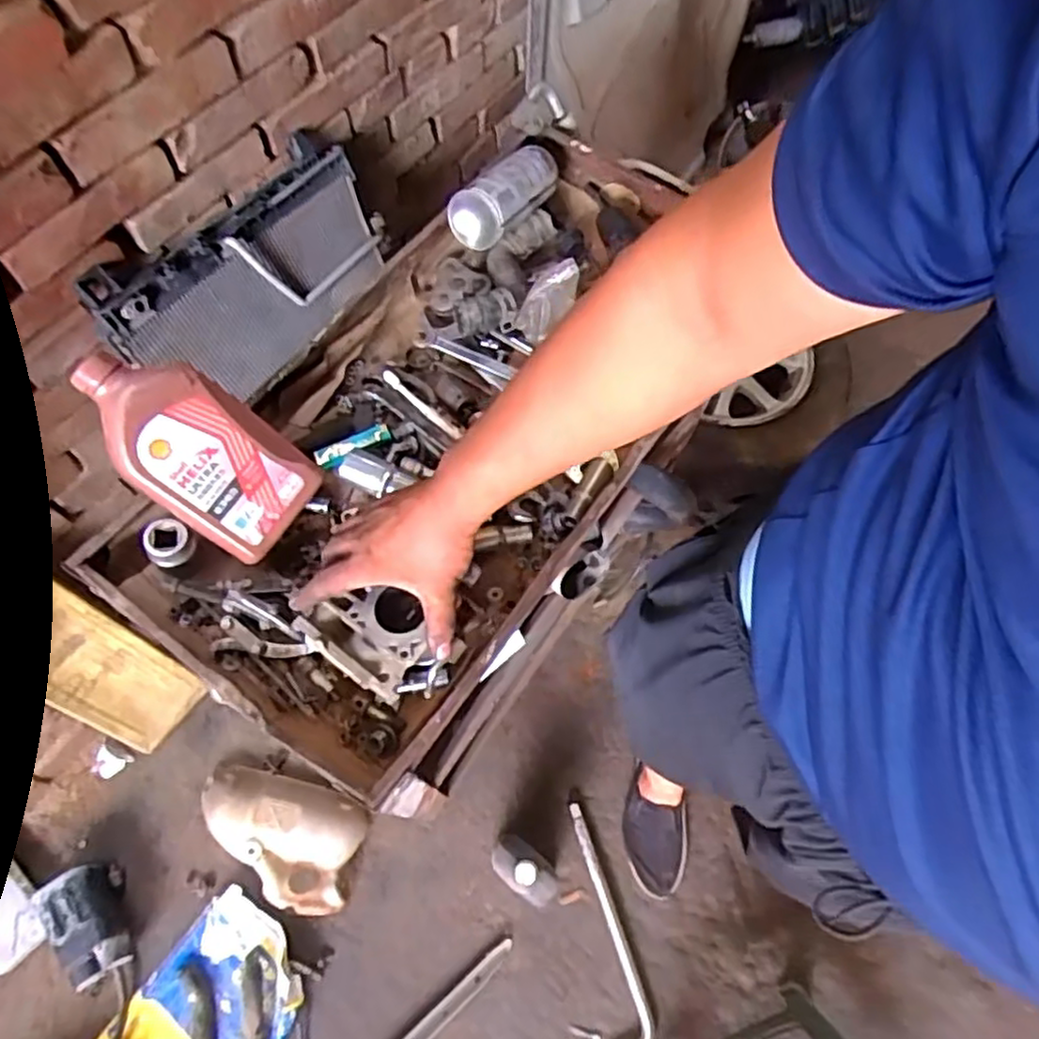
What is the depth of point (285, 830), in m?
1.195
